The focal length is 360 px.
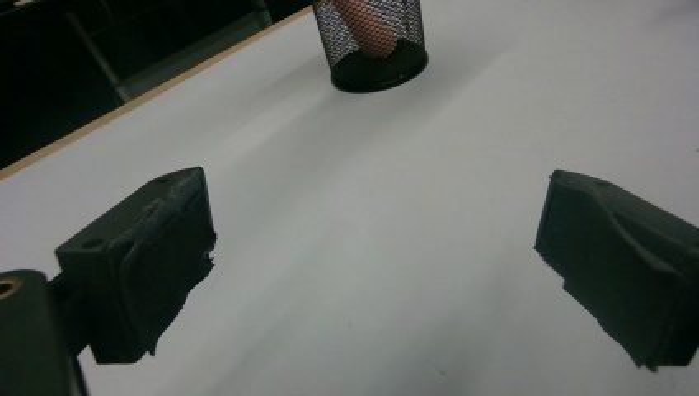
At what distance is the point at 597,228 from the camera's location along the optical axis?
0.243ft

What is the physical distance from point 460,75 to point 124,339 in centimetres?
26.7

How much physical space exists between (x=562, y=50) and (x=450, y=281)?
21.7 centimetres

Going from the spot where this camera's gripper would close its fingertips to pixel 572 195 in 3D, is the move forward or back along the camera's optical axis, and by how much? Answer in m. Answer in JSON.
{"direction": "back", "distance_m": 0.027}

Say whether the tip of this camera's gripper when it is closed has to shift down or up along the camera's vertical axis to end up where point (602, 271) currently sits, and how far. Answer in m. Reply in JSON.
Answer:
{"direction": "down", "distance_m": 0.020}

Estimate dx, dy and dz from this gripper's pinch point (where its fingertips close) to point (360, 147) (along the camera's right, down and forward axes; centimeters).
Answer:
(0.2, -2.8, 12.4)

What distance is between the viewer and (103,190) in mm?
269

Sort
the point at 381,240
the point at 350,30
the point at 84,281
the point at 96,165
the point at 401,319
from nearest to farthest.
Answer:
the point at 84,281 → the point at 401,319 → the point at 381,240 → the point at 350,30 → the point at 96,165

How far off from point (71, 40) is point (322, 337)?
5.430 ft

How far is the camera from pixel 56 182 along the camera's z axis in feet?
0.974

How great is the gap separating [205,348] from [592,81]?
0.265 meters

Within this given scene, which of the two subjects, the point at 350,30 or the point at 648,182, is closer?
the point at 648,182

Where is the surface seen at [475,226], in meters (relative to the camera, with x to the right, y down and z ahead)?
(0.058, 0.013, 0.164)

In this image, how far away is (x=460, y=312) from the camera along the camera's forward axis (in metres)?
0.136

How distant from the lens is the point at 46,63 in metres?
1.286

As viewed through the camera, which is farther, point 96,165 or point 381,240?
point 96,165

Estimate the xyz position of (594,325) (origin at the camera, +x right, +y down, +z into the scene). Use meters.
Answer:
(0.084, 0.044, 0.122)

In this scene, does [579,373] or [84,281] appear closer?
[84,281]

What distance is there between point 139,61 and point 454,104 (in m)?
1.732

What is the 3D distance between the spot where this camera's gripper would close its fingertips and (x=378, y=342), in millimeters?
66

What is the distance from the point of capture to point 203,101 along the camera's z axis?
1.154 feet

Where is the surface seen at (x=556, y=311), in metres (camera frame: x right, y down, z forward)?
(0.075, 0.041, 0.128)

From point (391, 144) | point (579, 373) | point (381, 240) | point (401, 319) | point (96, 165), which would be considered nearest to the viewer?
point (579, 373)

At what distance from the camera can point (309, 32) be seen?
433 mm

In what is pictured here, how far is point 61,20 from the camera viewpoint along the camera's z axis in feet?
4.136

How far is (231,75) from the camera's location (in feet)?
1.271

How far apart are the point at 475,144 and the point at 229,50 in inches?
17.69
